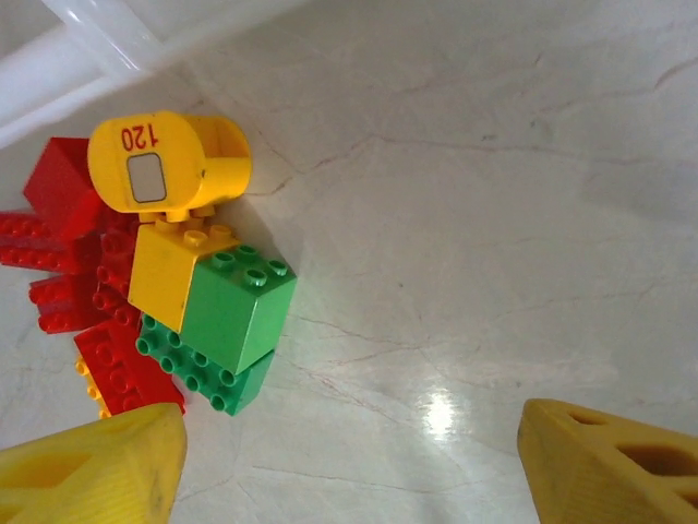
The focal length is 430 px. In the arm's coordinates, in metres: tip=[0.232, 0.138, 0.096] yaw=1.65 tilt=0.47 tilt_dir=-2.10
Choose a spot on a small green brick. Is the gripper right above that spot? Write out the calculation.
Small green brick: at (229, 392)
Going straight down, the gripper lands at: (433, 312)
Offset right in the picture: about -0.089 m
Offset up in the picture: about -0.043 m
Picture right, in the arm's axes = (cos(yaw), sin(yaw)) = (cos(1.65), sin(1.65)) = (-0.079, 0.997)
Picture up, in the arm's axes = (-sin(yaw), cos(yaw)) = (-0.997, -0.079)
Move = offset right * picture right + offset up * picture up = -0.089 * (-0.079, 0.997) + (-0.043) * (-0.997, -0.079) = (0.050, -0.085) m
Target = tip + move = (0.232, 0.138) + (0.050, -0.085) = (0.282, 0.053) m
Length of the move = sqrt(0.050^2 + (-0.085)^2) = 0.099 m
Lined up (within 0.02 m)? 0.099 >= 0.02, so no
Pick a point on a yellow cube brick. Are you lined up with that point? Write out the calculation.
Yellow cube brick: at (170, 248)
Going straight down, the gripper lands at: (433, 312)
Offset right in the picture: about -0.101 m
Offset up in the picture: about 0.026 m
Picture right, in the arm's axes = (cos(yaw), sin(yaw)) = (cos(1.65), sin(1.65)) = (-0.079, 0.997)
Picture up, in the arm's axes = (-sin(yaw), cos(yaw)) = (-0.997, -0.079)
Move = offset right * picture right + offset up * picture up = -0.101 * (-0.079, 0.997) + 0.026 * (-0.997, -0.079) = (-0.018, -0.103) m
Target = tip + move = (0.232, 0.138) + (-0.018, -0.103) = (0.214, 0.035) m
Length of the move = sqrt((-0.018)^2 + (-0.103)^2) = 0.105 m
Lined up (within 0.02 m)? 0.105 >= 0.02, so no
